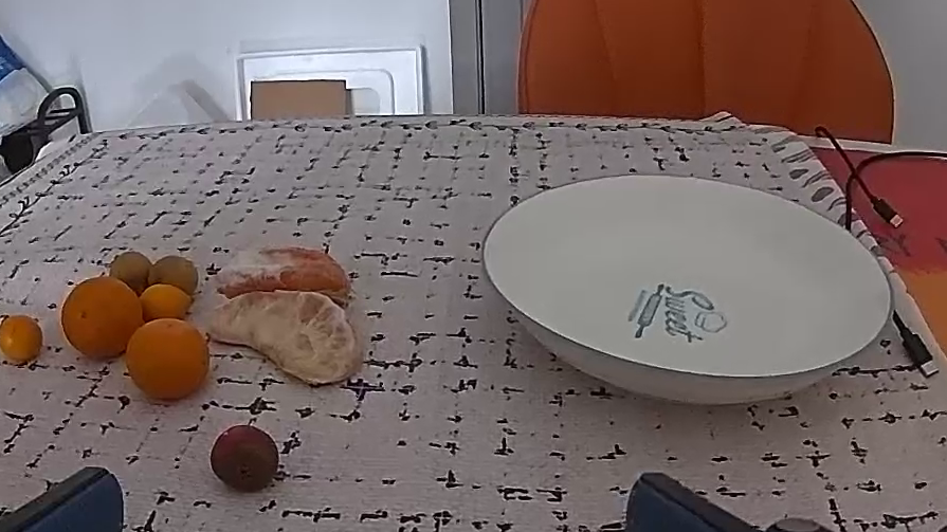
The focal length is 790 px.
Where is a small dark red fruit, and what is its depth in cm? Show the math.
Pixel: (244, 456)
Edges: (211, 458), (278, 458)
Apparent span = 278 - 211 = 67 px
True span ≈ 2.6 cm
Depth = focal length · true span / apparent span = 790 · 2.6 / 67 = 30.7 cm
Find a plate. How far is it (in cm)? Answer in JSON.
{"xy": [674, 289], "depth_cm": 40.1}
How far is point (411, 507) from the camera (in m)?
0.286
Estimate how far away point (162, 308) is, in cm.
40.8
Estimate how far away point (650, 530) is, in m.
0.118
